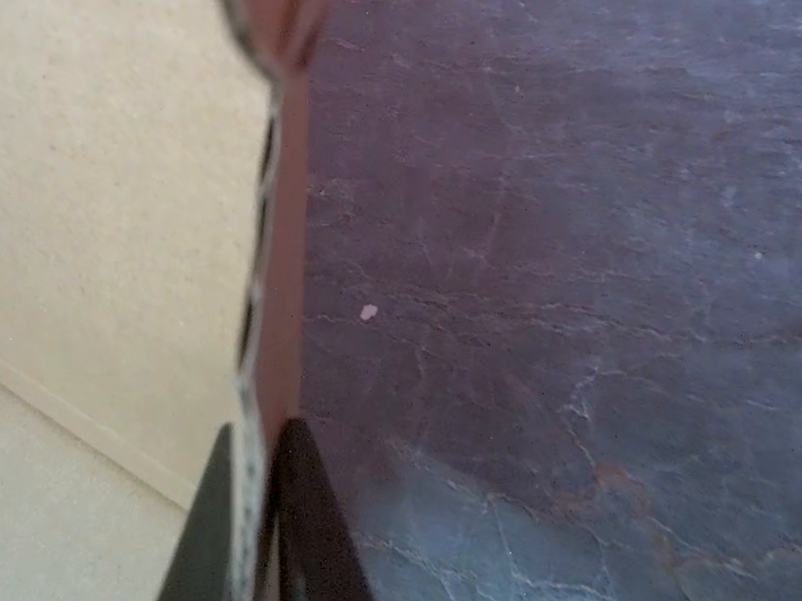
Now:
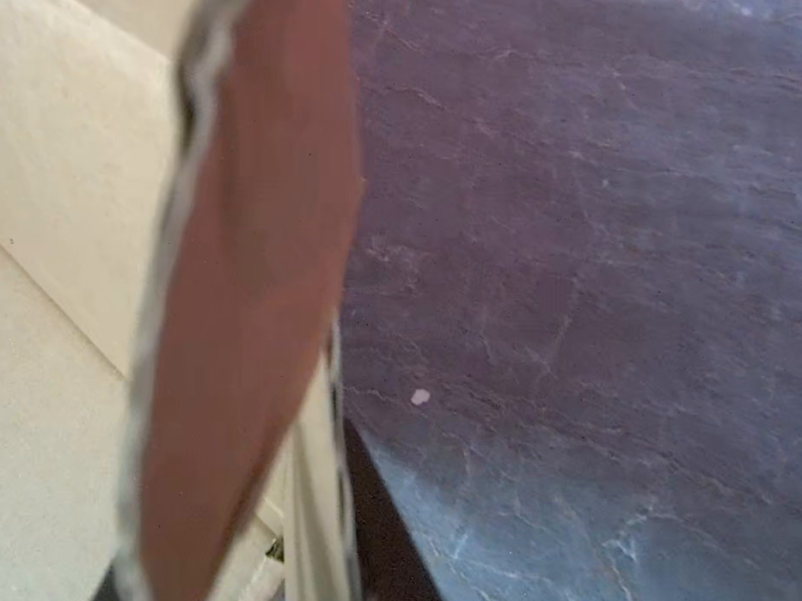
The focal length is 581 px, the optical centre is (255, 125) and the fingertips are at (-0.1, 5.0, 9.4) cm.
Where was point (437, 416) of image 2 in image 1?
[387, 326]
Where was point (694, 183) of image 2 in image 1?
[596, 75]
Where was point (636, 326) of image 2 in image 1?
[561, 208]
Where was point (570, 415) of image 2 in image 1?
[511, 299]
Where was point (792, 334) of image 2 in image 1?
[701, 188]
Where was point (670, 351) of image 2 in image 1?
[594, 224]
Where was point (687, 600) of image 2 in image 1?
[641, 445]
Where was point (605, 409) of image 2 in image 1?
[543, 288]
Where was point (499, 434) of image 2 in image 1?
[447, 330]
